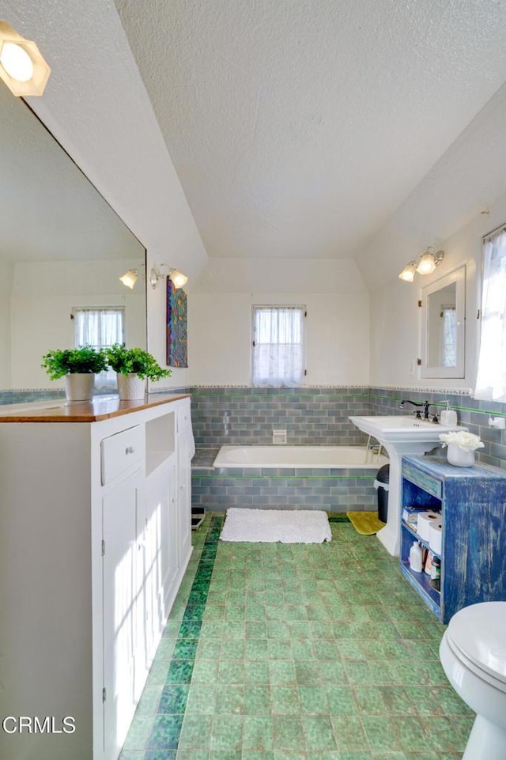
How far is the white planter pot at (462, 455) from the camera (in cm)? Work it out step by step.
Endpoints: (446, 455), (475, 455)
Real span ≈ 16.8 cm
Span in the image = 475 - 446 = 29 px
Focal length ≈ 310 px
Distance from the camera = focal length * real span / span in the image = 310 * 16.8 / 29 = 179.6 cm
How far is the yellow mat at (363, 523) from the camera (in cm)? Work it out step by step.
Endpoints: (351, 523), (385, 523)
Real span ≈ 30.6 cm
Span in the image = 385 - 351 = 34 px
Distance from the camera = focal length * real span / span in the image = 310 * 30.6 / 34 = 279.0 cm
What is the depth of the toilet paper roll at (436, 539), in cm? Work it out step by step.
Endpoints: (438, 519), (437, 555)
Real span ≈ 20.5 cm
Span in the image = sqrt((438 - 437)^2 + (555 - 519)^2) = 36 px
Distance from the camera = focal length * real span / span in the image = 310 * 20.5 / 36 = 176.5 cm
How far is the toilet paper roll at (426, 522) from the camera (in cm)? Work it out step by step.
Endpoints: (427, 511), (427, 541)
Real span ≈ 18.8 cm
Span in the image = 541 - 511 = 30 px
Distance from the camera = focal length * real span / span in the image = 310 * 18.8 / 30 = 194.3 cm
